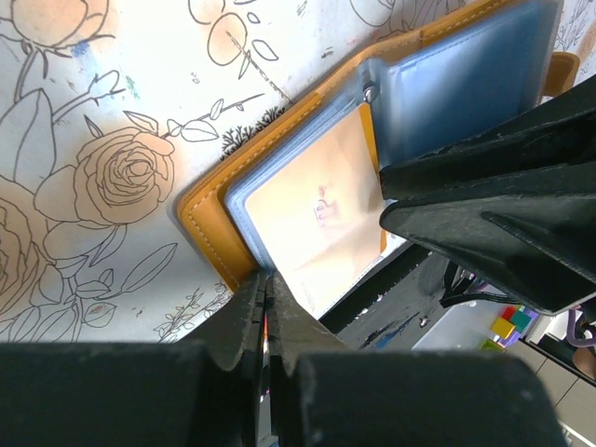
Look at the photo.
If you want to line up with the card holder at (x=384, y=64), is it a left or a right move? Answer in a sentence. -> The lateral correction needed for the card holder at (x=384, y=64) is to the right.
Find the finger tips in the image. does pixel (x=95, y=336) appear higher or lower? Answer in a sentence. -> In the image, pixel (x=95, y=336) appears lower than the finger tips.
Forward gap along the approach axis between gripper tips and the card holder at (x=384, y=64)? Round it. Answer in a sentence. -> The approach-axis offset between the TCP and the card holder at (x=384, y=64) is 4 cm.
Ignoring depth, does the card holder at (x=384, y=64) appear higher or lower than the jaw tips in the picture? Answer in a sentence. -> In the picture, the card holder at (x=384, y=64) appears higher than the jaw tips.
